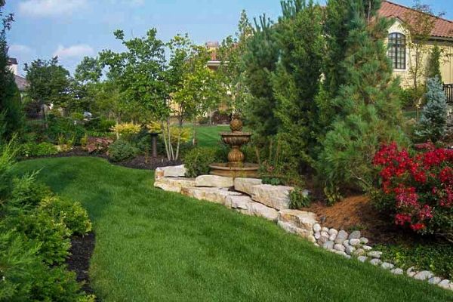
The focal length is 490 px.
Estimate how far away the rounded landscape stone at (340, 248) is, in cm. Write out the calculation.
Edge pixels: (333, 245), (344, 249)
Physical size: about 15.0 cm
Size in pixels = sqrt((344 - 333)^2 + (249 - 245)^2) = 12 px
Depth = focal length * physical size / size in pixels = 490 * 15.0 / 12 = 612.5 cm
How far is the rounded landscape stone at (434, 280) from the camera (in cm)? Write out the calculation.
Edge pixels: (428, 283), (440, 278)
Physical size: about 13.1 cm
Size in pixels = sqrt((440 - 428)^2 + (283 - 278)^2) = 13 px
Depth = focal length * physical size / size in pixels = 490 * 13.1 / 13 = 493.8 cm
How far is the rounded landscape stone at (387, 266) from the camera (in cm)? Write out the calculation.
Edge pixels: (381, 264), (393, 267)
Physical size: about 14.7 cm
Size in pixels = sqrt((393 - 381)^2 + (267 - 264)^2) = 12 px
Depth = focal length * physical size / size in pixels = 490 * 14.7 / 12 = 600.2 cm
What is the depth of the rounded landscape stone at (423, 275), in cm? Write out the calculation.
Edge pixels: (414, 275), (433, 275)
Physical size: about 21.0 cm
Size in pixels = 433 - 414 = 19 px
Depth = focal length * physical size / size in pixels = 490 * 21.0 / 19 = 541.6 cm
